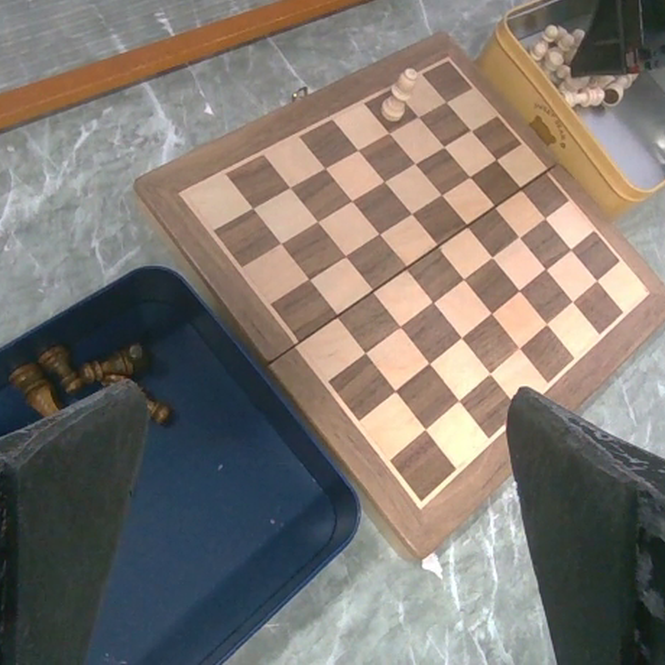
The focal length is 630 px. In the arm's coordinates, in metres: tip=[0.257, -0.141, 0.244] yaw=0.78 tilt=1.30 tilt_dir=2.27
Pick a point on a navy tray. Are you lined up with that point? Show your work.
Navy tray: at (242, 519)
Going straight down, the gripper lands at: (226, 504)
Error right in the image ~ 0.009 m
Error up in the image ~ -0.008 m
Image right, in the arm's axes = (cos(yaw), sin(yaw)) = (cos(0.78), sin(0.78)) = (0.711, 0.703)
Image up, in the arm's axes = (-sin(yaw), cos(yaw)) = (-0.703, 0.711)
Move = error right * image right + error up * image up = 0.009 * (0.711, 0.703) + (-0.008) * (-0.703, 0.711) = (0.012, 0.001) m
Goal = tip + move = (0.257, -0.141) + (0.012, 0.001) = (0.269, -0.140) m
Length of the move = sqrt(0.012**2 + 0.001**2) = 0.012 m
Lined up (within 0.02 m)? 0.012 < 0.02, so yes
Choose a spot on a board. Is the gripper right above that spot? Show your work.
Board: at (408, 259)
Going straight down, the gripper lands at: (226, 504)
Error right in the image ~ 0.105 m
Error up in the image ~ 0.162 m
Image right, in the arm's axes = (cos(yaw), sin(yaw)) = (cos(0.78), sin(0.78)) = (0.711, 0.703)
Image up, in the arm's axes = (-sin(yaw), cos(yaw)) = (-0.703, 0.711)
Move = error right * image right + error up * image up = 0.105 * (0.711, 0.703) + 0.162 * (-0.703, 0.711) = (-0.039, 0.189) m
Goal = tip + move = (0.257, -0.141) + (-0.039, 0.189) = (0.218, 0.048) m
Length of the move = sqrt((-0.039)**2 + 0.189**2) = 0.193 m
Lined up (within 0.02 m)? 0.193 >= 0.02, so no
